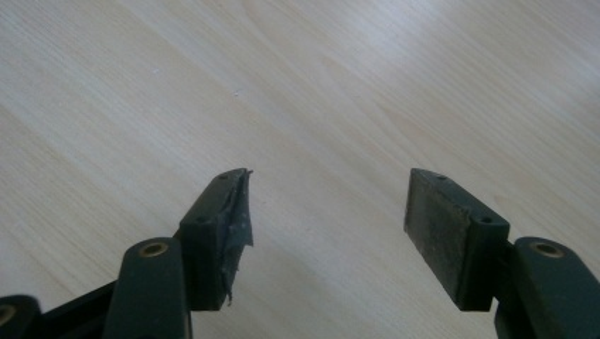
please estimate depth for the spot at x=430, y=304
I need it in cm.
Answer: Approximately 17.0 cm.
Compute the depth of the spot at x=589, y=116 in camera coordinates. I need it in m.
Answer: 0.259 m or so.
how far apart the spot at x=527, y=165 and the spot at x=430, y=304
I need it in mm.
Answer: It's about 135 mm.
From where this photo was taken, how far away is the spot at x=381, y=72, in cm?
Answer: 21.6 cm or so.
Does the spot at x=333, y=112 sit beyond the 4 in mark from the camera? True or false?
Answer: True
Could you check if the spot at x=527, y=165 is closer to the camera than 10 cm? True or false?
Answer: False
